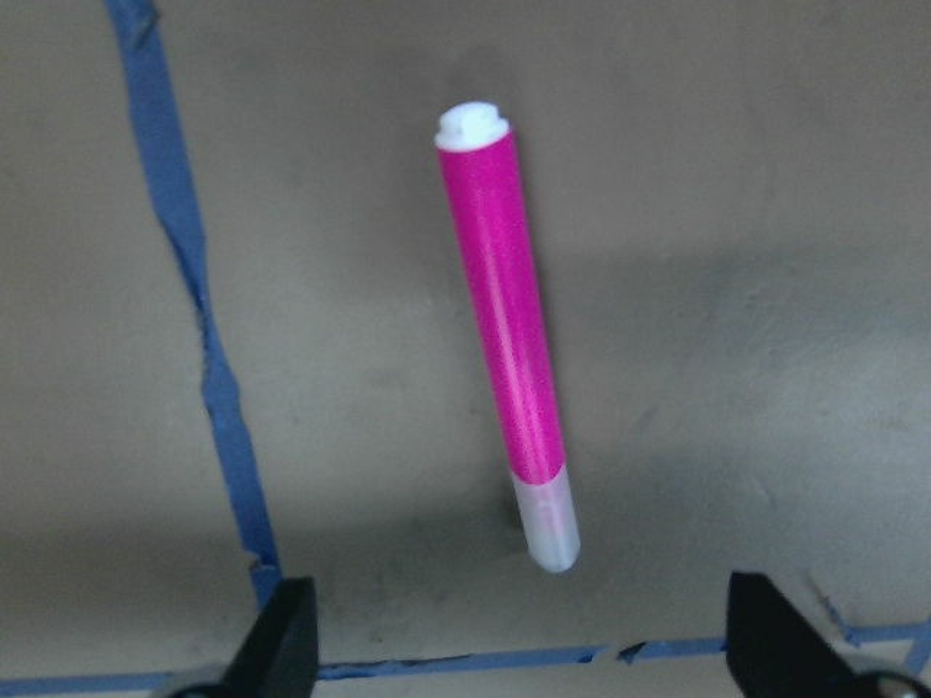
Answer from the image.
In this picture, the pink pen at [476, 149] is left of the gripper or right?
Going by the photo, left.
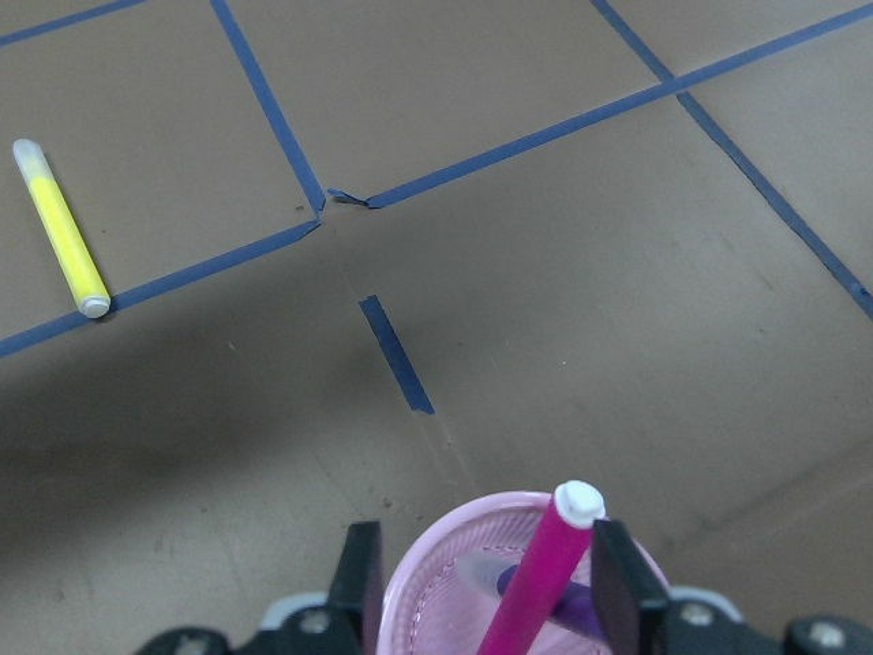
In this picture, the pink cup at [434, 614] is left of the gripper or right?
Going by the photo, left.
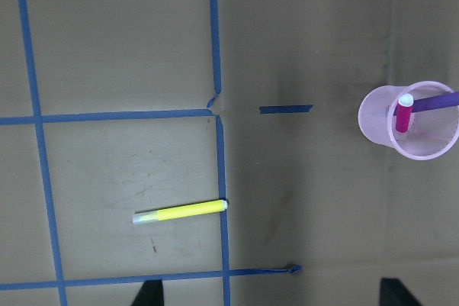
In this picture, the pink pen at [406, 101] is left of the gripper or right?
Going by the photo, right.
